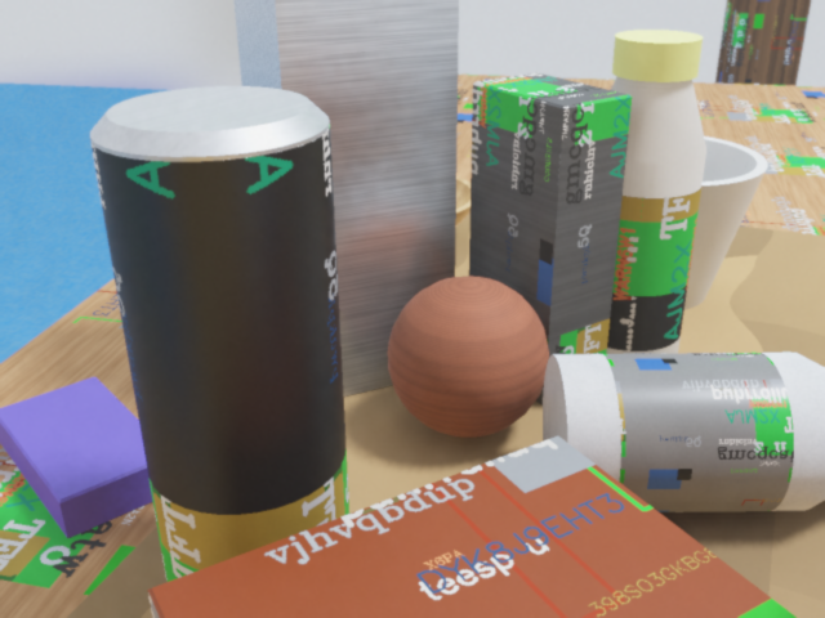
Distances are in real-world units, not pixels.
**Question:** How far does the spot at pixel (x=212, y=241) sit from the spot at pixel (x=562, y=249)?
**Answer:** Roughly 15.4 cm.

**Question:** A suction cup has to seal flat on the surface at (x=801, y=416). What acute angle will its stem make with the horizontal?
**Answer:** Roughly 44°.

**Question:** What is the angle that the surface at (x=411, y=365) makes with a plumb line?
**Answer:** Roughly 14°.

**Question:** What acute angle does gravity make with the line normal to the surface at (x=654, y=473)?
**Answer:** Roughly 85°.

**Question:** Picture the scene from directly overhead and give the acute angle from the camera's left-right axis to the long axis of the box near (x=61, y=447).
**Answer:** Roughly 50°.

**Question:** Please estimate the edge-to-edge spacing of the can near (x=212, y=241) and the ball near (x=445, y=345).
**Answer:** Roughly 4.3 cm.

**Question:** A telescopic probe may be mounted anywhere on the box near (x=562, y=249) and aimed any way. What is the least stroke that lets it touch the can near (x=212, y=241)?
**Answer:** Roughly 9.9 cm.

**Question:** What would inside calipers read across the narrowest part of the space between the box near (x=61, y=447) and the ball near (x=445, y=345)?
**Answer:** Roughly 7.6 cm.

